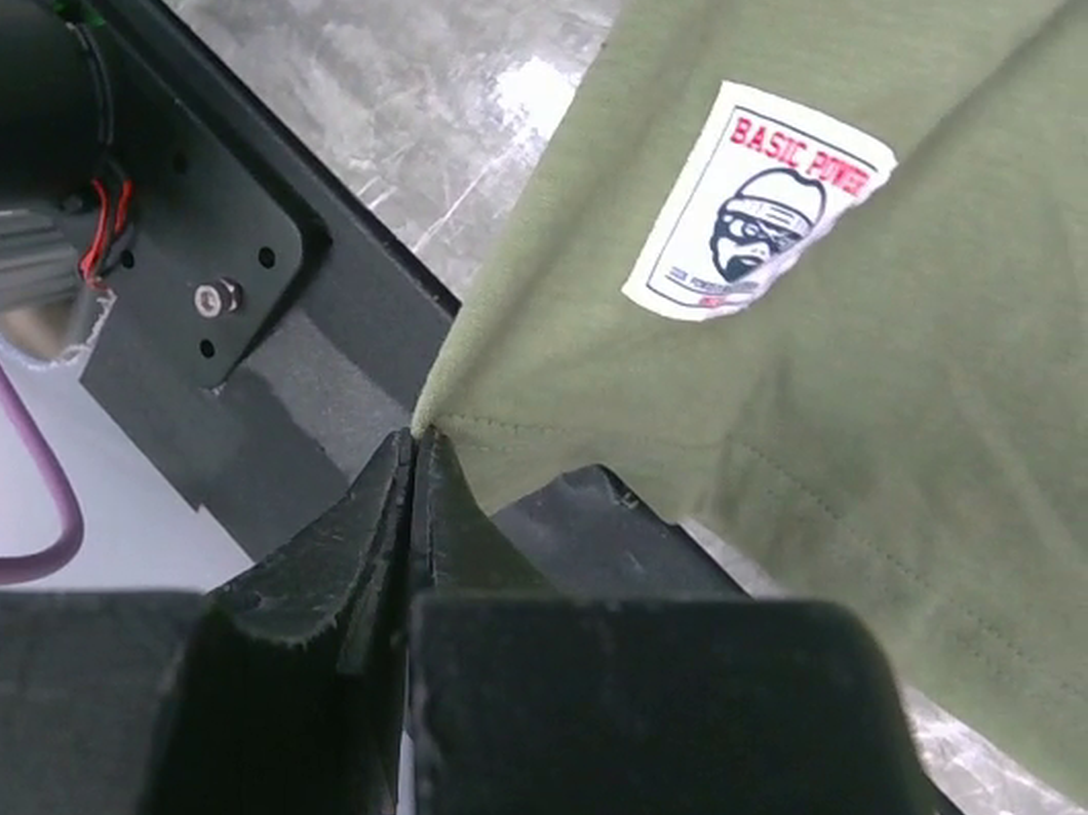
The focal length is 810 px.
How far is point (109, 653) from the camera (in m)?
0.03
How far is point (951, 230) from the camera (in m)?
0.16
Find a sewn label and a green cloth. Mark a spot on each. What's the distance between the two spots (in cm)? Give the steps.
Sewn label: pixel (774, 171), depth ~ 16.0 cm
Green cloth: pixel (875, 428), depth ~ 17.8 cm
Difference across the image ~ 6.1 cm
Depth difference = 17.8 - 16.0 = 1.8 cm
Total distance = sqrt(difference across the image**2 + depth difference**2) = sqrt(6.1**2 + 1.8**2) = 6.4 cm
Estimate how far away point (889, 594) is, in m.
0.18
